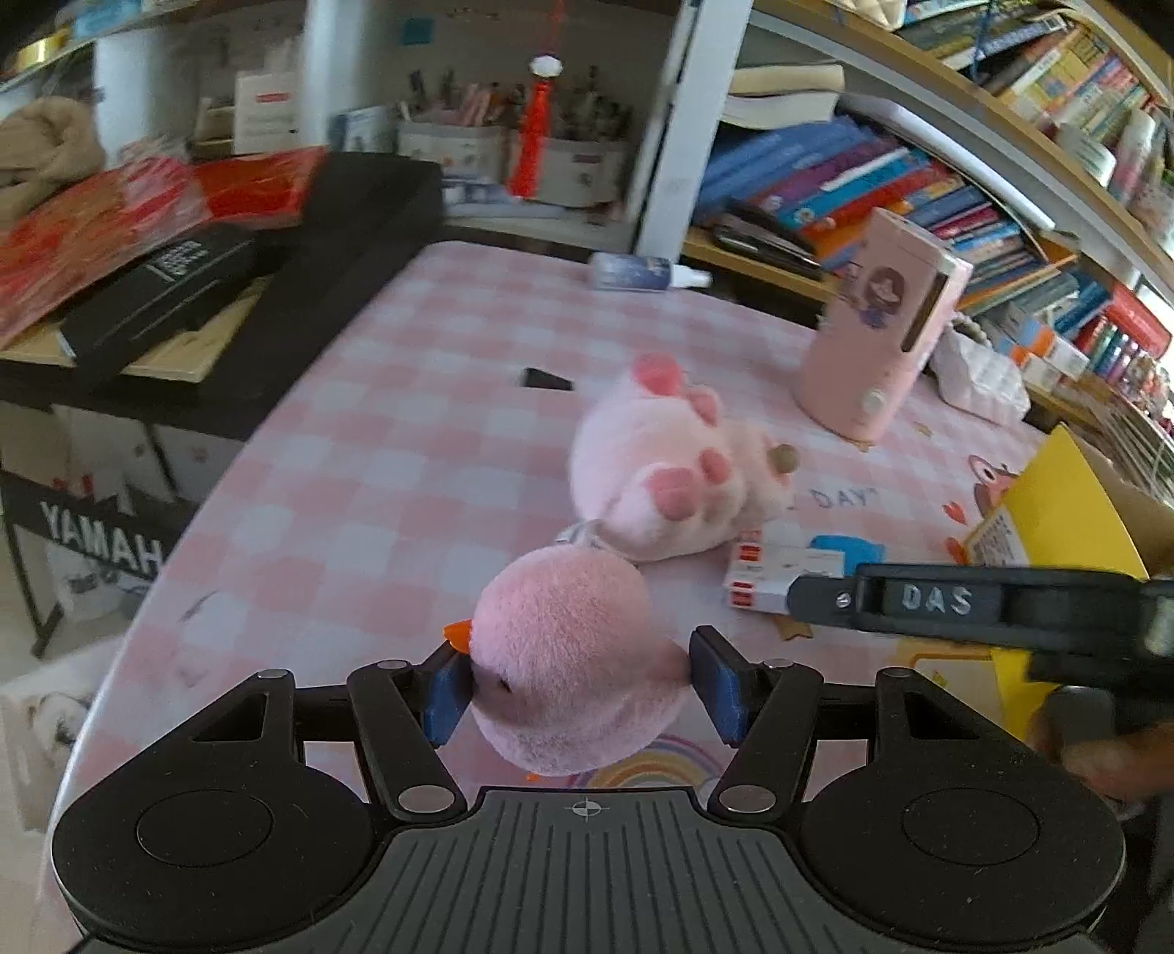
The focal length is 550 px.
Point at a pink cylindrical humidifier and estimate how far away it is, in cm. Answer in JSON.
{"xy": [902, 286], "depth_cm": 29.5}
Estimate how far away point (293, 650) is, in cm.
19.1
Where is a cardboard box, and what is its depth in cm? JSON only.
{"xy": [1033, 525], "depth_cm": 25.5}
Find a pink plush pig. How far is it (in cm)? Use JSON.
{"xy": [670, 475], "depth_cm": 20.6}
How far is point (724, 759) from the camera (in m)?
0.199
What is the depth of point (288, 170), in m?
0.396
